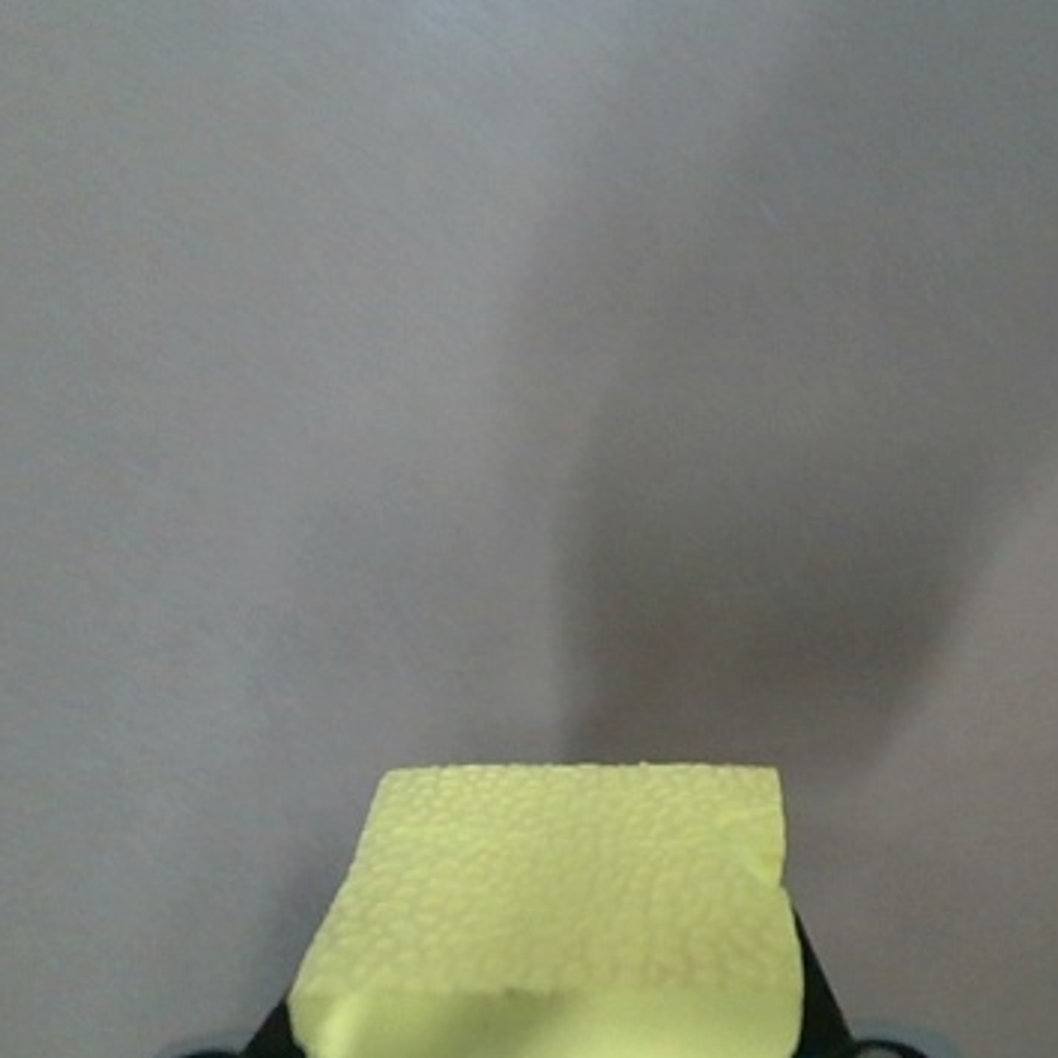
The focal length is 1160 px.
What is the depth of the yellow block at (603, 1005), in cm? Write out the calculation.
Actual size ≈ 5.3 cm
Opposite edges: (291, 1005), (799, 1005)
Size in the image = 799 - 291 = 508 px
Distance = focal length · actual size / size in the image = 1160 · 5.3 / 508 = 12.1 cm
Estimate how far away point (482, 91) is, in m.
0.210
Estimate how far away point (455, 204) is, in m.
0.215
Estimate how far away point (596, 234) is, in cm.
21.7
